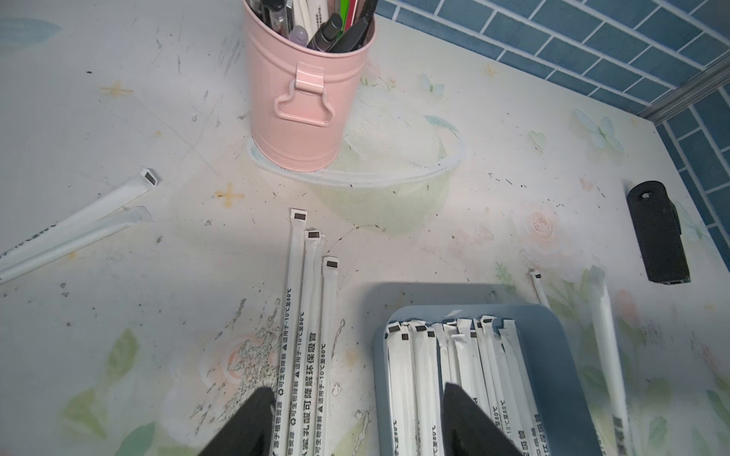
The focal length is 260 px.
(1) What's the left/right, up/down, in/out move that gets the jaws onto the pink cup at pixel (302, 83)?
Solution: 3.5cm to the left, 10.1cm up, 13.2cm forward
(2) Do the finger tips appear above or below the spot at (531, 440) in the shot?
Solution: above
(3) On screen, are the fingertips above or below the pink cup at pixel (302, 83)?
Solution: below
